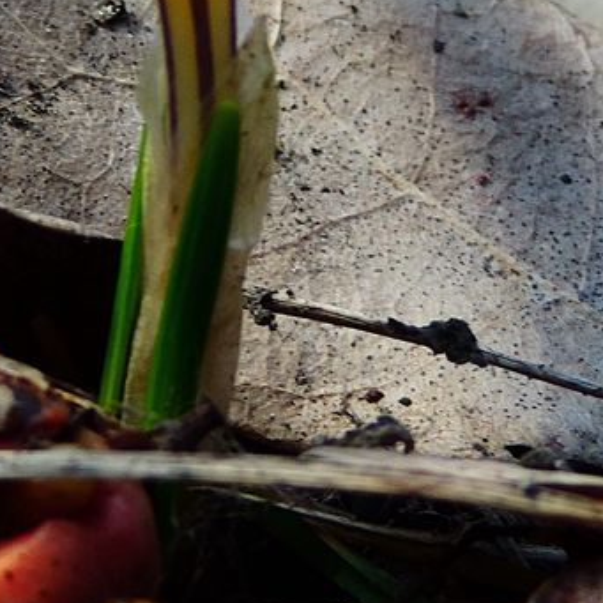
How far from the camera would you say the green stem at (195, 274) is? In cm, please.
Answer:
about 14.5 centimetres
How far from the camera would you say point (361, 343) is? In cm, please.
Answer:
about 16.3 centimetres
How far from the camera would you say point (94, 85) is? In cm, please.
Answer:
about 17.5 centimetres
